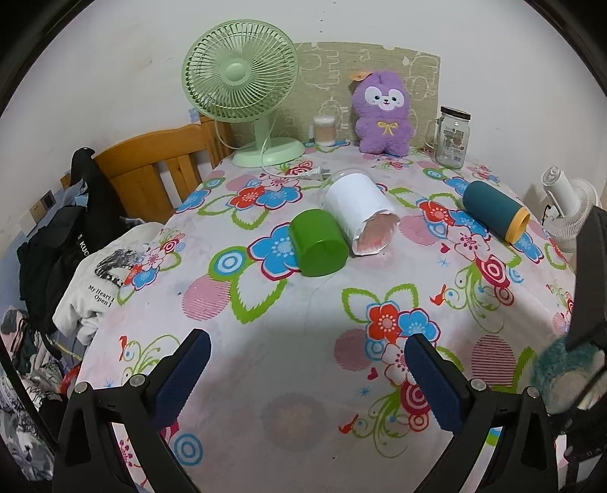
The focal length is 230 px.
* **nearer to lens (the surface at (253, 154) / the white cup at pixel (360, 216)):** the white cup at pixel (360, 216)
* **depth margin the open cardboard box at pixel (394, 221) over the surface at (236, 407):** no open cardboard box in this image
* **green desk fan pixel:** (243, 83)
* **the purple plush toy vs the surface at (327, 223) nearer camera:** the surface at (327, 223)
